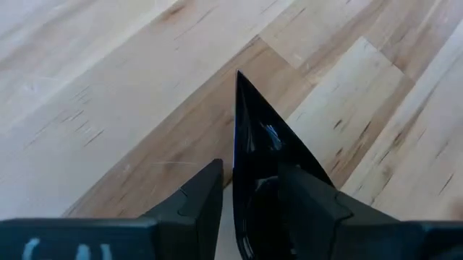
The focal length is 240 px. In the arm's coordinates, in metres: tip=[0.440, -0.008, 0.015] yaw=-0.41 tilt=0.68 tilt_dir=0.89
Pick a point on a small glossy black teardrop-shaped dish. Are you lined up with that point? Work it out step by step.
Small glossy black teardrop-shaped dish: pixel (269, 145)
Spot straight below the gripper: (254, 173)
Offset right in the image ≈ 0.007 m
Offset up in the image ≈ 0.013 m
Image right, in the arm's axes = (cos(yaw), sin(yaw)) = (cos(-0.41), sin(-0.41)) = (0.917, -0.399)
Image up, in the arm's axes = (-sin(yaw), cos(yaw)) = (0.399, 0.917)
Move = offset right · image right + offset up · image up = 0.007 · (0.917, -0.399) + 0.013 · (0.399, 0.917) = (0.012, 0.009) m
New position = tip + move = (0.440, -0.008) + (0.012, 0.009) = (0.452, 0.001) m
Distance to move = √(0.012² + 0.009²) = 0.015 m
Lined up (within 0.02 m)? 0.015 < 0.02, so yes
